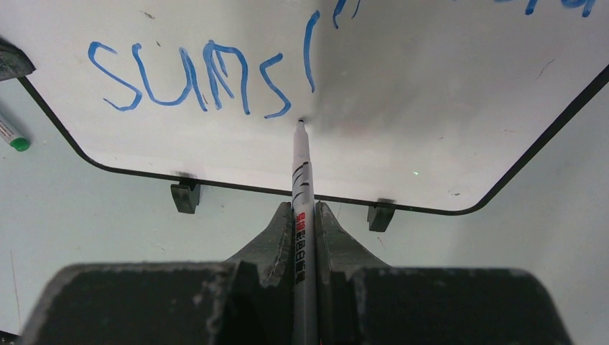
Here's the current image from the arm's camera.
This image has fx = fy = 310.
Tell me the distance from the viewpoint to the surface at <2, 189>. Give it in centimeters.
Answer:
Roughly 26.1 cm.
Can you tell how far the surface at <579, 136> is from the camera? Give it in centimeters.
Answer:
Roughly 25.5 cm.
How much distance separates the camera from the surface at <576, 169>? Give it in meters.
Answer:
Roughly 0.257 m.
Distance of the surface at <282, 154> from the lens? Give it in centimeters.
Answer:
Roughly 20.7 cm.
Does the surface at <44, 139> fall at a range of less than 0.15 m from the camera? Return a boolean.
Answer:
False
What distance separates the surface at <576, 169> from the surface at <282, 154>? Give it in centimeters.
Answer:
Roughly 24.9 cm.
